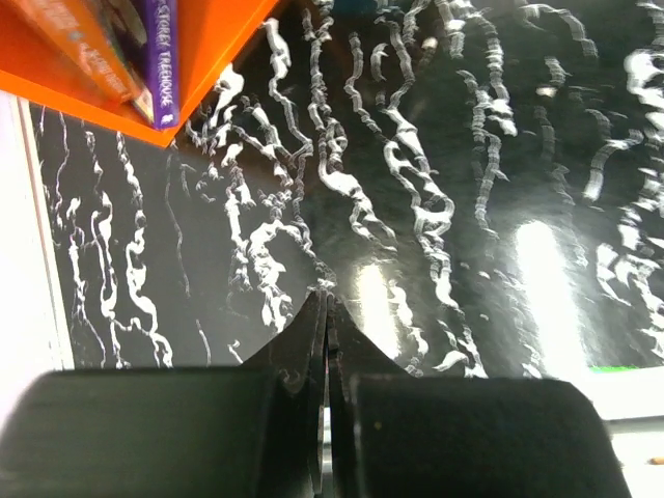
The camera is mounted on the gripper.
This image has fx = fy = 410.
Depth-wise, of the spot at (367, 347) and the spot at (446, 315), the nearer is the spot at (367, 347).
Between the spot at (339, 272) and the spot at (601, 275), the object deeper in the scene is the spot at (339, 272).
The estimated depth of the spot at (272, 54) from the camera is 33.9 cm.
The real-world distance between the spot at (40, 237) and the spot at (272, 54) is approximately 31.2 cm.
